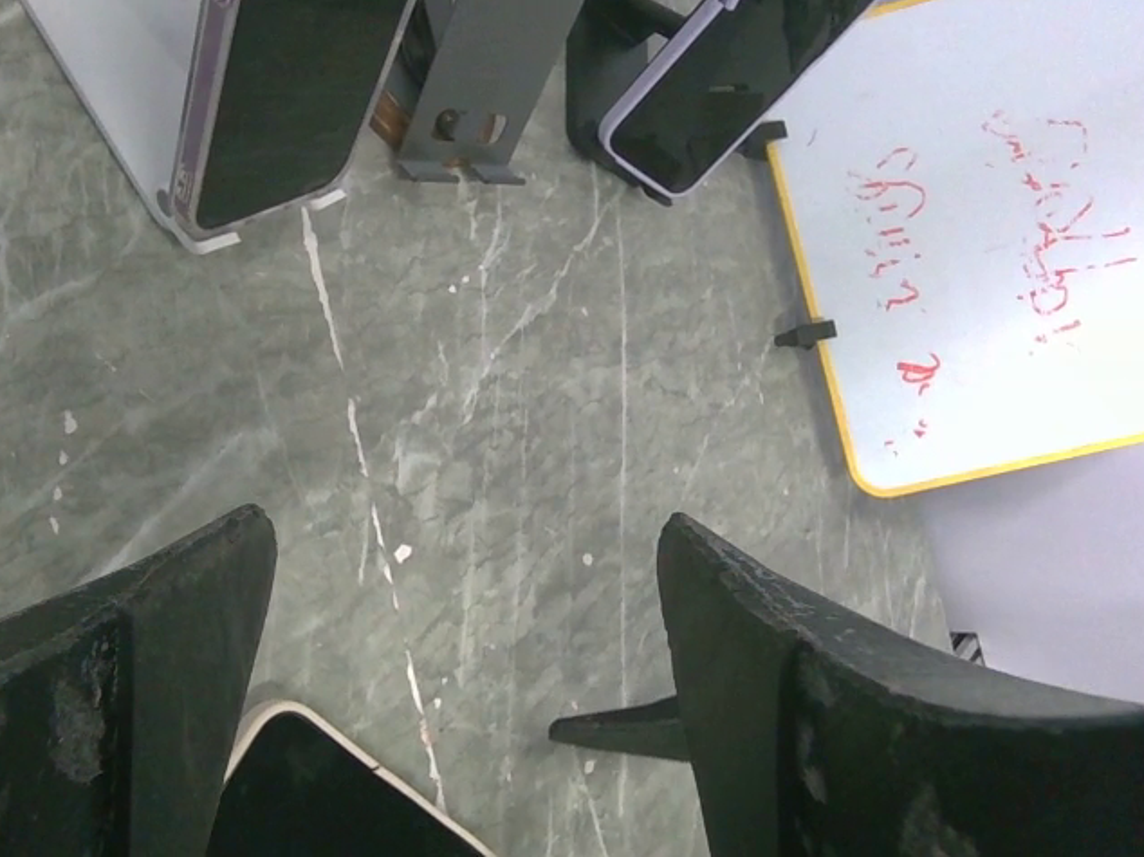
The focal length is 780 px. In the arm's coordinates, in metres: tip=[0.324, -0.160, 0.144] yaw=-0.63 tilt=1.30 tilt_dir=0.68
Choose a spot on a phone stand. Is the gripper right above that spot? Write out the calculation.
Phone stand: pixel (480, 83)
Spot straight below the gripper: (177, 578)
Offset right in the image ≈ 0.082 m
Offset up in the image ≈ 0.211 m
Image right, in the arm's axes = (cos(yaw), sin(yaw)) = (cos(-0.63), sin(-0.63)) = (0.808, -0.589)
Image up, in the arm's axes = (-sin(yaw), cos(yaw)) = (0.589, 0.808)
Move = offset right * image right + offset up * image up = 0.082 * (0.808, -0.589) + 0.211 * (0.589, 0.808) = (0.191, 0.122) m
New position = tip + move = (0.324, -0.160) + (0.191, 0.122) = (0.515, -0.038) m
Distance to move = sqrt(0.191^2 + 0.122^2) = 0.227 m
Lined up (within 0.02 m)? 0.227 >= 0.02, so no
